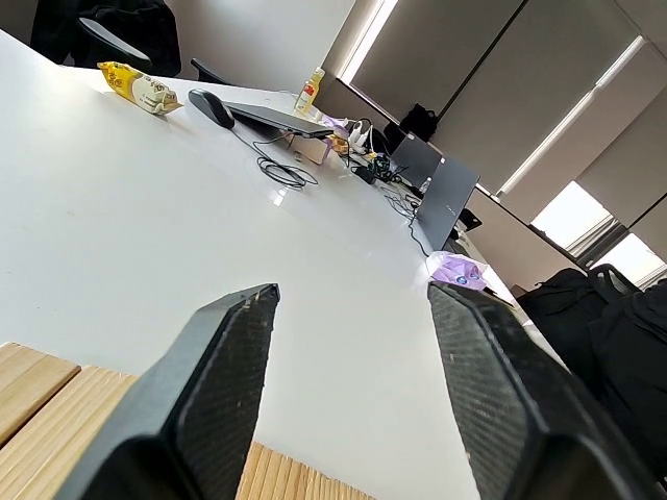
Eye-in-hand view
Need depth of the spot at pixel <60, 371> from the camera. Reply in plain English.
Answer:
Around 15.4 centimeters.
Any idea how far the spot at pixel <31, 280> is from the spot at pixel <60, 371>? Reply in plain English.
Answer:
About 8.5 centimeters.
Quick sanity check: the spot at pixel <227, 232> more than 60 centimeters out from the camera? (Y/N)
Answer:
N
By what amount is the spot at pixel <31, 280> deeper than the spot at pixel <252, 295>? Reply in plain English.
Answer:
That's about 11.2 centimeters.
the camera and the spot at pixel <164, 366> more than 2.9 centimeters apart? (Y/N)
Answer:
Y
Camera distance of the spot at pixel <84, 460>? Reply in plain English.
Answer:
4.5 centimeters from the camera.
